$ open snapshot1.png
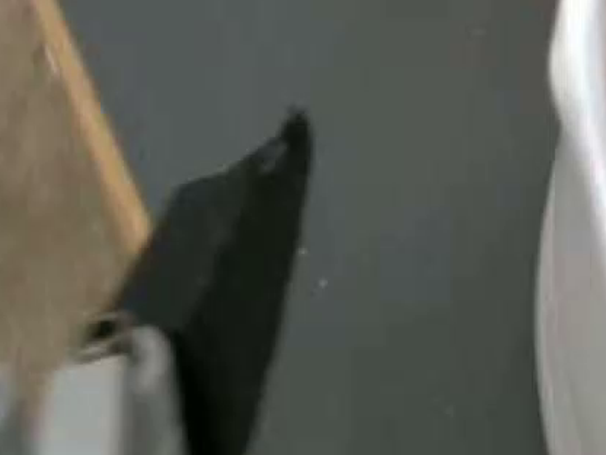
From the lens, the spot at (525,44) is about 7.7 in away.
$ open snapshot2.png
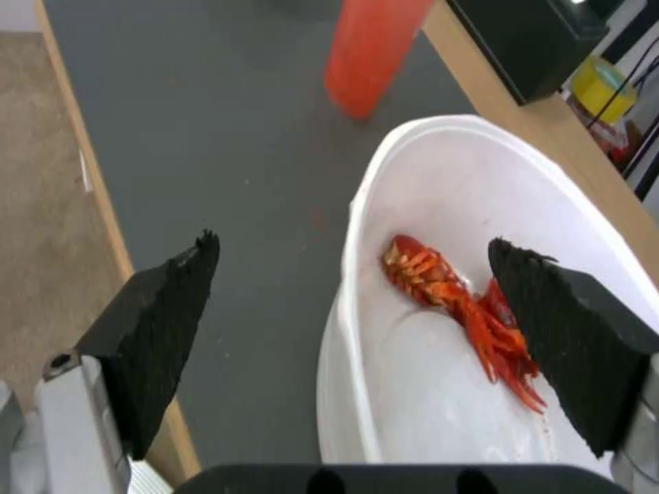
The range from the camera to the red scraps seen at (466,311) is 9.5 in.
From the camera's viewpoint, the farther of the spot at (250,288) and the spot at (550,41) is the spot at (550,41).
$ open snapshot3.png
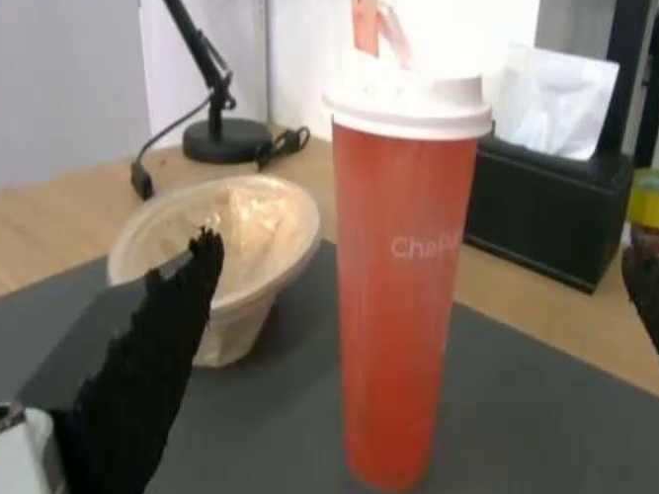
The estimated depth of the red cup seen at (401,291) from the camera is 9.5 in.
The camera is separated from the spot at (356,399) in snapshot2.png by 4.3 in.
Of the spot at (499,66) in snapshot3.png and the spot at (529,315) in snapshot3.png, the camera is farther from the spot at (499,66) in snapshot3.png.
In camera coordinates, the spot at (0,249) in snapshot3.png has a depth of 21.2 in.
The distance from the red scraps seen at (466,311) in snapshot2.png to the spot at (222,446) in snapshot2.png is 6.9 in.
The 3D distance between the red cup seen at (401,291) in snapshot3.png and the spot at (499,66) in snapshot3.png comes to 20.3 in.
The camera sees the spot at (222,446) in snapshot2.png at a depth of 6.5 in.
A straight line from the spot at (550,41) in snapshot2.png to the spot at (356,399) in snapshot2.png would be 19.3 in long.
